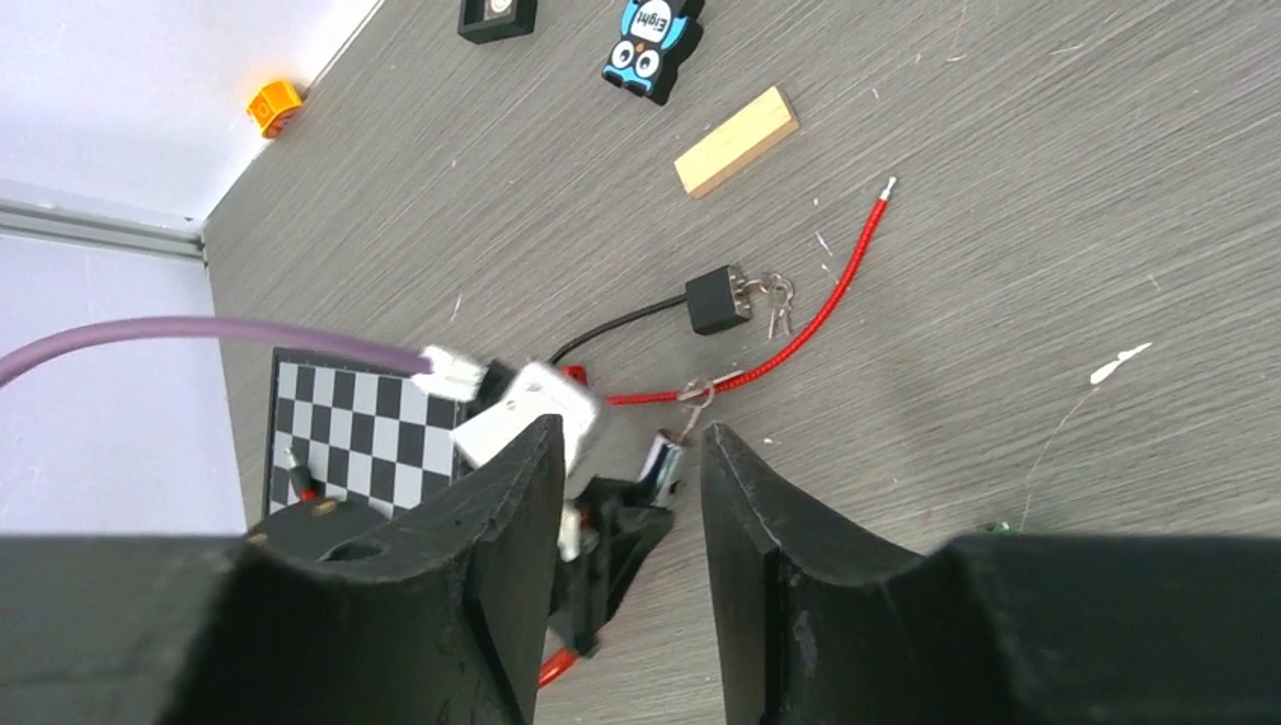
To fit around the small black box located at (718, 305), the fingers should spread 1.4 inches.
